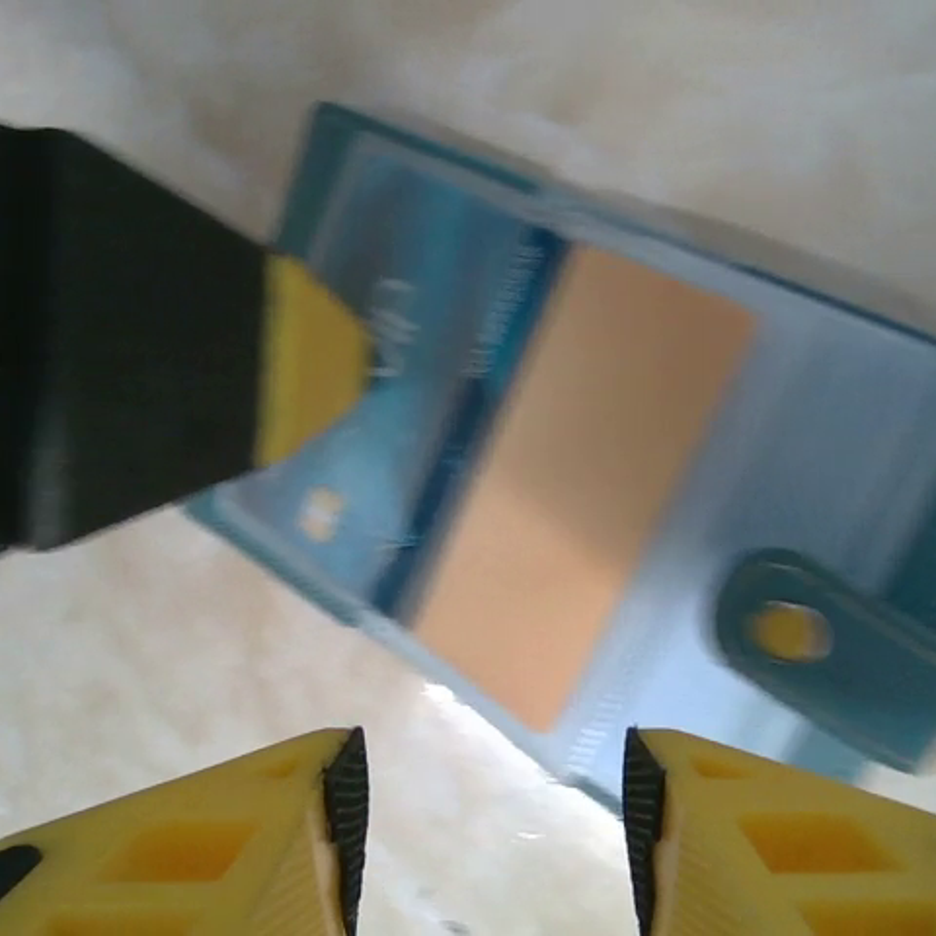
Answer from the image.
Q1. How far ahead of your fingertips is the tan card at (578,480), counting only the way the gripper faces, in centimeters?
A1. 5.9 centimeters

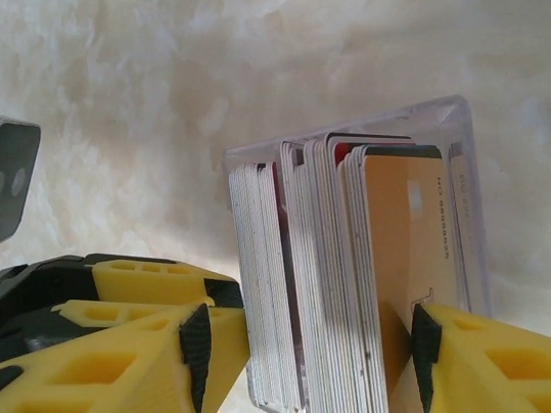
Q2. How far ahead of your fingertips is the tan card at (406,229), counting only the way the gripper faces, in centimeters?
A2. 1.8 centimeters

